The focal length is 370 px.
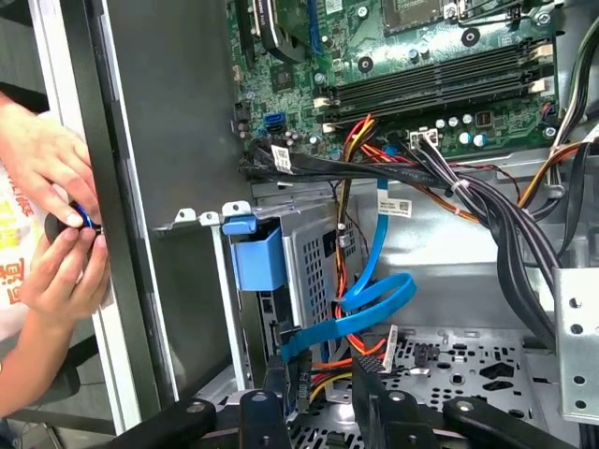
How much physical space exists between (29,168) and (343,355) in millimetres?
394

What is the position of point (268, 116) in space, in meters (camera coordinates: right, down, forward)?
(-0.025, -0.097, 0.322)

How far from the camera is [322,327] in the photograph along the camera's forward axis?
15.5 centimetres

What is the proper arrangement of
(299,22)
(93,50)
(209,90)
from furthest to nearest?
(209,90), (299,22), (93,50)

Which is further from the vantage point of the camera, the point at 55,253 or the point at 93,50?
the point at 55,253

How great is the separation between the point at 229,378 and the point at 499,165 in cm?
24.4

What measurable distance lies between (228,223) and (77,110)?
1.254 ft

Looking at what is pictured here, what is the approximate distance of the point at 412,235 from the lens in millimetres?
311

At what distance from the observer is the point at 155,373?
0.704ft

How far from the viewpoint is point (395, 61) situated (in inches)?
10.96

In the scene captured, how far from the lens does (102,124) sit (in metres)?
0.199

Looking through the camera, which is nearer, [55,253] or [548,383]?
[548,383]

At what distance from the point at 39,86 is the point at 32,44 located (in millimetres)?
195

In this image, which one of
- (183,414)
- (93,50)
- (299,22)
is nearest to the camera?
(183,414)

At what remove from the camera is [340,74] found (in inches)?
11.67

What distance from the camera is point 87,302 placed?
0.445m

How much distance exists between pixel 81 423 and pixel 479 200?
2.783 ft

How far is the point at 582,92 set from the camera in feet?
0.768

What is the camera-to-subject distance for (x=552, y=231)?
218 mm

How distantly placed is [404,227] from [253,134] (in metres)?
0.157

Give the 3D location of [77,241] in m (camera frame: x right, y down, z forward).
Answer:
(-0.249, 0.015, 0.418)

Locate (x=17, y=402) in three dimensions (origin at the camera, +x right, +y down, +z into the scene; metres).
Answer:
(-0.440, 0.274, 0.578)

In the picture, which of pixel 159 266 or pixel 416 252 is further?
pixel 416 252
